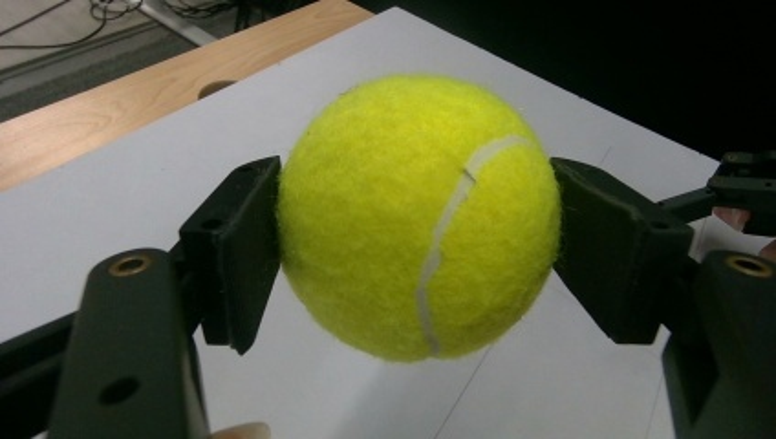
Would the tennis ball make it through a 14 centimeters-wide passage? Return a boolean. true
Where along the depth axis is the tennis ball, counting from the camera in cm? 6.3 centimeters
